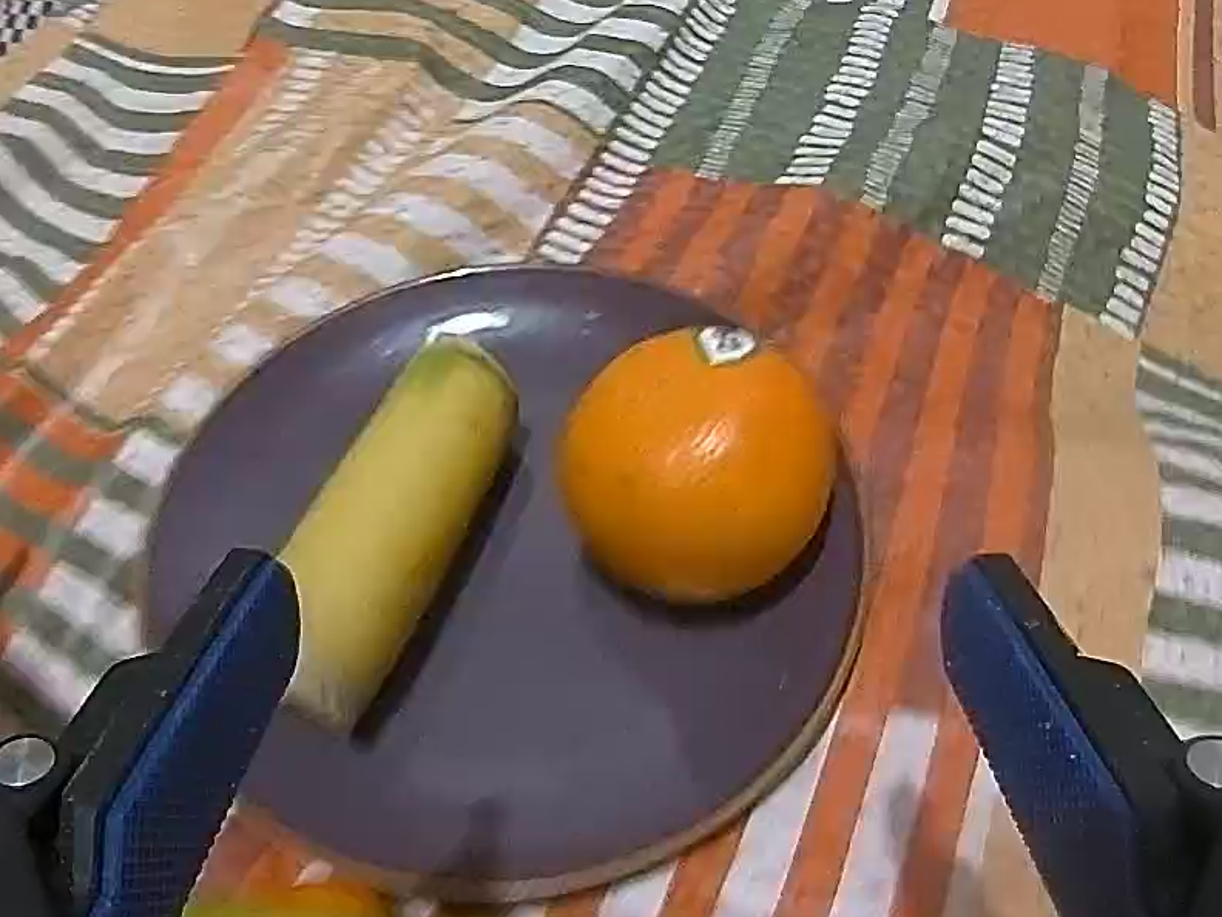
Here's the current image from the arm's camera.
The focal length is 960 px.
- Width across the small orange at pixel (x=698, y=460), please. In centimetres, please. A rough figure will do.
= 6
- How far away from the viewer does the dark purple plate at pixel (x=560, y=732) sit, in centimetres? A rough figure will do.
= 21
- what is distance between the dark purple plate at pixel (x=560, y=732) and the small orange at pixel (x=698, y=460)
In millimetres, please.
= 72
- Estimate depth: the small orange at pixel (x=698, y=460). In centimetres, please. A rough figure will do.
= 21
